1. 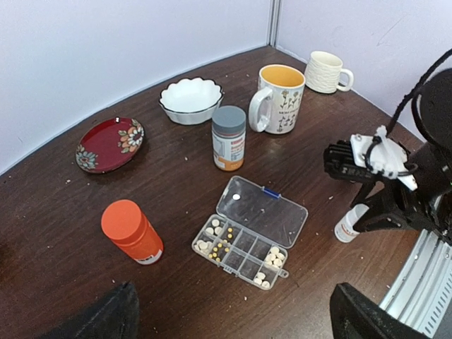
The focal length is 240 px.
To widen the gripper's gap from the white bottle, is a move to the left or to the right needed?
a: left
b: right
a

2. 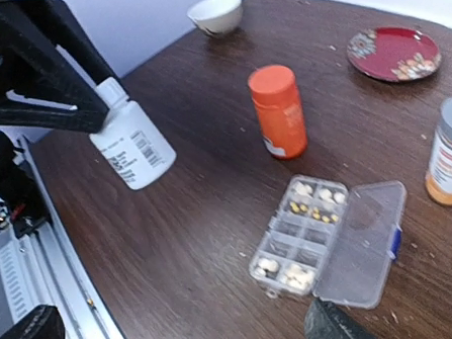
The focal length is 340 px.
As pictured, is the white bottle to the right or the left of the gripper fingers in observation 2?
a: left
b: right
a

